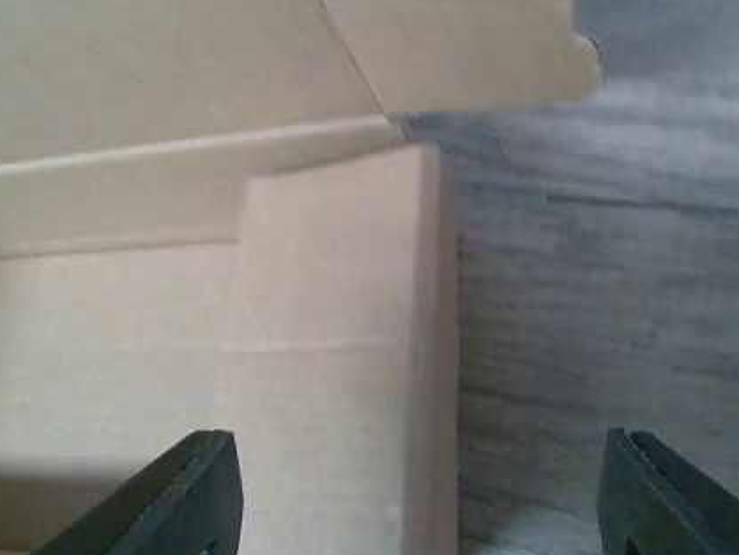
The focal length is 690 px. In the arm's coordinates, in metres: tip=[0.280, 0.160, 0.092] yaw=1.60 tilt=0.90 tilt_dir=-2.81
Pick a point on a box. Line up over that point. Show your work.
Box: pixel (193, 172)
Spot straight below the gripper: (534, 492)
Gap right in the image ~ -0.068 m
Gap up in the image ~ 0.072 m
Image right, in the arm's axes = (cos(yaw), sin(yaw)) = (cos(1.60), sin(1.60)) = (-0.029, 1.000)
Image up, in the arm's axes = (-sin(yaw), cos(yaw)) = (-1.000, -0.029)
Move = gap right * image right + gap up * image up = -0.068 * (-0.029, 1.000) + 0.072 * (-1.000, -0.029) = (-0.070, -0.070) m
Goal = tip + move = (0.280, 0.160) + (-0.070, -0.070) = (0.210, 0.090) m
Distance to move = sqrt((-0.070)**2 + (-0.070)**2) = 0.099 m
Lined up before the move (within 0.02 m)? 0.099 >= 0.02, so no
